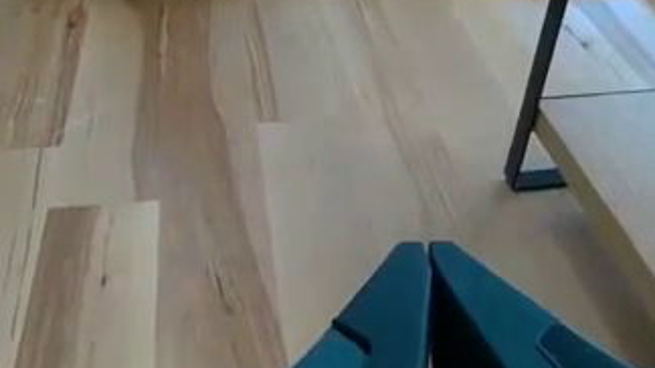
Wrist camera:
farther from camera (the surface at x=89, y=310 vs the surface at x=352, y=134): the surface at x=352, y=134
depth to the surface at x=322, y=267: 26 cm
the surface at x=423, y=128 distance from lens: 33 cm
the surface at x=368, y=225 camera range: 28 cm
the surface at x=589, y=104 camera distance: 27 cm
